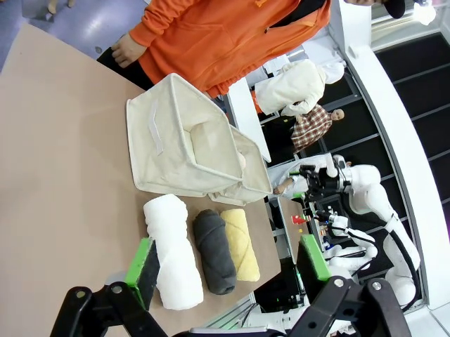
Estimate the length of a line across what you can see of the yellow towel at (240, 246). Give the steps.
Actual size ≈ 21.5 cm
Endpoints: (231, 210), (249, 280)
Size in pixels = √((249 - 231)² + (280 - 210)²) = 72 px
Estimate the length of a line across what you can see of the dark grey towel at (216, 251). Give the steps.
Actual size ≈ 6.8 cm
Endpoints: (201, 255), (229, 249)
Size in pixels = √((229 - 201)² + (255 - 249)²) = 29 px
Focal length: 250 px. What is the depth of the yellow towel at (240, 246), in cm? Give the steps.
Depth = focal length · actual size / size in pixels = 250 · 21.5 / 72 = 74.7 cm
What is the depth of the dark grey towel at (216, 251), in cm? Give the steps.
Depth = focal length · actual size / size in pixels = 250 · 6.8 / 29 = 58.6 cm
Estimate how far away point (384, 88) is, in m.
3.696
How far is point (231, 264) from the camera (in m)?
0.589
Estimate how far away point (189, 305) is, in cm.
40.7
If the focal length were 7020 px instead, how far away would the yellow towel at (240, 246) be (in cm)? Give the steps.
Depth = focal length · actual size / size in pixels = 7020 · 21.5 / 72 = 2096.2 cm
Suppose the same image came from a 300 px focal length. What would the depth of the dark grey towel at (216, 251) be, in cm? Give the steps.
Depth = focal length · actual size / size in pixels = 300 · 6.8 / 29 = 70.3 cm
